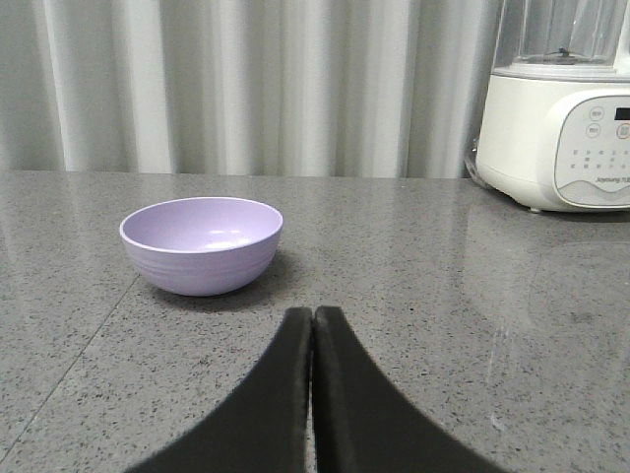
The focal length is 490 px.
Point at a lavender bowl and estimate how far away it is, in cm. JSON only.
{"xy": [189, 229], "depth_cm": 46.6}
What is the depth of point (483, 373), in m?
0.32
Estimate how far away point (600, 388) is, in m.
0.31
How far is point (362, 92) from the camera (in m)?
0.78
